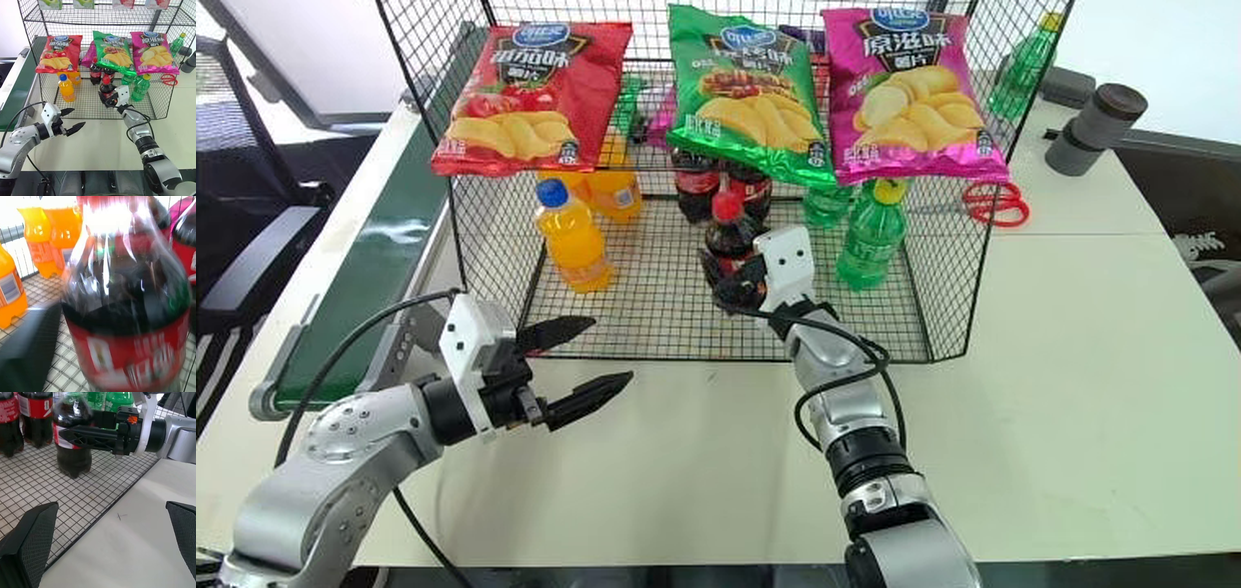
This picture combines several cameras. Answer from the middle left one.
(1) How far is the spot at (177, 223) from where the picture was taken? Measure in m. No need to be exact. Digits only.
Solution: 0.15
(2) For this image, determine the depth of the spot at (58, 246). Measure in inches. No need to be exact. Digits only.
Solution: 10
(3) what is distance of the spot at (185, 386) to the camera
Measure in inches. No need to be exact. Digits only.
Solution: 6
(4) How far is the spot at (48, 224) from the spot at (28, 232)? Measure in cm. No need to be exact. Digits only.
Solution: 4
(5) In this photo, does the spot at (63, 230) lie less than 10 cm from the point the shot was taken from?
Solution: No
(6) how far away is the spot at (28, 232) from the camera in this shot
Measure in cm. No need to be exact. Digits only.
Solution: 29
